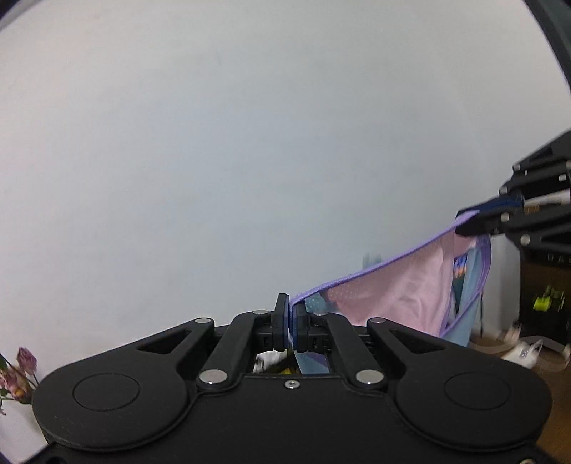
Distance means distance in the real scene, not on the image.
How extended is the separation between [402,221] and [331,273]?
0.306m

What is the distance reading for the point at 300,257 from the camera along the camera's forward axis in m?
0.748

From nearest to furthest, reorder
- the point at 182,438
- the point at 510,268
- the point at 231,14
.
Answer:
the point at 182,438
the point at 231,14
the point at 510,268

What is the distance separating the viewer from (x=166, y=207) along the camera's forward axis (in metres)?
0.631

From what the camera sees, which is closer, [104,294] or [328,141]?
[104,294]

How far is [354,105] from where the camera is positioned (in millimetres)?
772

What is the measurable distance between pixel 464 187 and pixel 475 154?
0.194 meters

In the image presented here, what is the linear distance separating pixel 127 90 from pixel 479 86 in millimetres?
1378

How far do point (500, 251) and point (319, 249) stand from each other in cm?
100.6

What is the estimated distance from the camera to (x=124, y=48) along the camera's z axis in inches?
21.43

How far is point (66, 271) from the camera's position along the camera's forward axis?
549 mm

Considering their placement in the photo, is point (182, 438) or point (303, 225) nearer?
point (182, 438)

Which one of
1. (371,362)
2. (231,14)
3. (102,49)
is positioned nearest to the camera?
(371,362)

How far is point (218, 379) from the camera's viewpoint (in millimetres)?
57

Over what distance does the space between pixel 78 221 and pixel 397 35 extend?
4.359ft

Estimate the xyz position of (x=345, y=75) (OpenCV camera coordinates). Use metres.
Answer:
(0.178, -0.526, 0.759)

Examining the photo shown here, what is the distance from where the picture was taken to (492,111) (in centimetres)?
85.3

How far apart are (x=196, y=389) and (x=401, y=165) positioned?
2.990 feet

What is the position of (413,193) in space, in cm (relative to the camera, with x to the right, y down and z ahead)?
(41.8, -14.4, 84.9)

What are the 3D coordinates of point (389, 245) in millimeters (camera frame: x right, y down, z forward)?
(315, 34, 831)

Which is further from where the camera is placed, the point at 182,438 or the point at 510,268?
the point at 510,268

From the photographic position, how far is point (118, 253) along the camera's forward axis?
0.597m

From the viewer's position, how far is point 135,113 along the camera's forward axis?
584 millimetres
